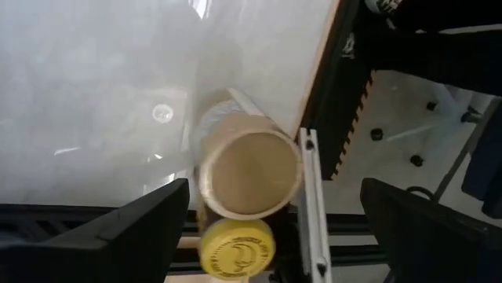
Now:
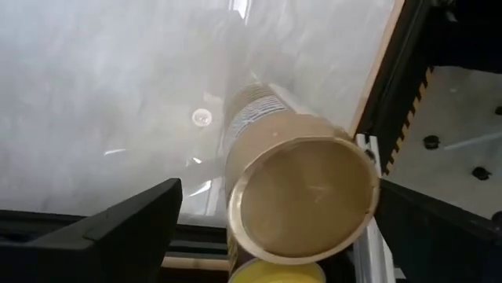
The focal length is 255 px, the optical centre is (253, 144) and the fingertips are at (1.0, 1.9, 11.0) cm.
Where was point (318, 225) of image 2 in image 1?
[263, 191]
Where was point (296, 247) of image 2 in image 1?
[249, 207]
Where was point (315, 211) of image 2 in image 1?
[261, 181]
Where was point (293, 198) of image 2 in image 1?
[246, 174]
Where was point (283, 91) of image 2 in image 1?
[238, 95]
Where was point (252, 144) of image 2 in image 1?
[217, 137]
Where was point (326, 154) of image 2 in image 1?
[265, 142]
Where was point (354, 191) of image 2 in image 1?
[286, 166]
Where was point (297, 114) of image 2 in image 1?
[248, 114]
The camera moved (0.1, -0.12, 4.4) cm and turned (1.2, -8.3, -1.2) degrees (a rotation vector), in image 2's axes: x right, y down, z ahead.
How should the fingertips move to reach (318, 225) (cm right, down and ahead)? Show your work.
In image 1: (263, 191)
Lens distortion: small
With the camera's turn undone = (263, 191) rotated by (-1.2, 8.3, 1.2) degrees = (300, 198)
Parallax in y = 198 - 225 = -27 px
Pixels from centre = 198 - 144 = 54 px
Depth = (focal length · move down - pixels from centre · move ahead) / parallax = (255 · (-0.12) - 54 · 4.4) / (-27) = (-30.6 - 237.6) / (-27) = -268.2 / (-27) = 9.9 cm
Right of the camera = (x - centre x) · depth / focal length = (318 - 253) · 9.9 / 255 = 2.5 cm
Down from the camera = (y - centre y) · depth / focal length = (225 - 144) · 9.9 / 255 = 3.1 cm
From the fingertips = (right, down, depth) - fingertips = (2.5, 3.1, 9.9) - (1.0, 1.9, 11.0) = (1.5, 1.2, -1.1) cm
Would the fingertips close on that exact spot? yes
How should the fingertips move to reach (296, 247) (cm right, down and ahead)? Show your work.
In image 1: (249, 207)
Lens distortion: small
With the camera's turn undone = (249, 207) rotated by (-1.2, 8.3, 1.2) degrees = (285, 214)
Parallax in y = 214 - 247 = -33 px
Pixels from centre = 214 - 144 = 70 px
Depth = (focal length · move down - pixels from centre · move ahead) / parallax = (255 · (-0.12) - 70 · 4.4) / (-33) = (-30.6 - 308) / (-33) = -338.6 / (-33) = 10.3 cm
Right of the camera = (x - centre x) · depth / focal length = (296 - 253) · 10.3 / 255 = 1.7 cm
Down from the camera = (y - centre y) · depth / focal length = (247 - 144) · 10.3 / 255 = 4.2 cm
From the fingertips = (right, down, depth) - fingertips = (1.7, 4.2, 10.3) - (1.0, 1.9, 11.0) = (0.7, 2.3, -0.7) cm
Would the fingertips close on that exact spot? no
